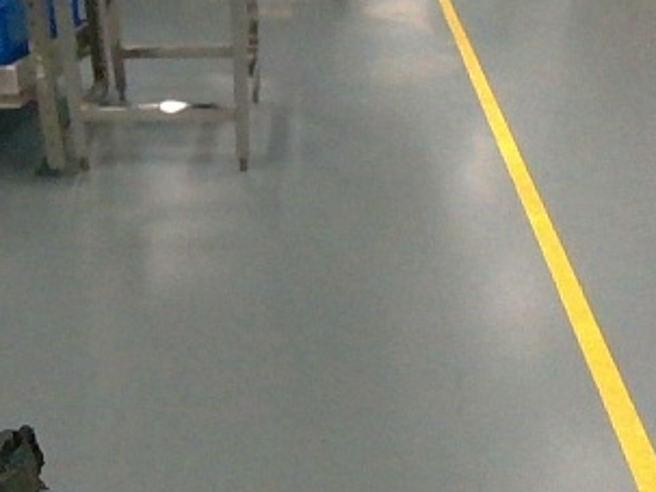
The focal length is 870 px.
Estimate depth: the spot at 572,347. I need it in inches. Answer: Looks like 70.6in.
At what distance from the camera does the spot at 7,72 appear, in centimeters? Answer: Estimated at 218.8cm.
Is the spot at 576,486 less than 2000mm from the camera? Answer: yes
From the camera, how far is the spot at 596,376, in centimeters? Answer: 171.6cm from the camera.
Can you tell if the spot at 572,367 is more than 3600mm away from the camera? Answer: no
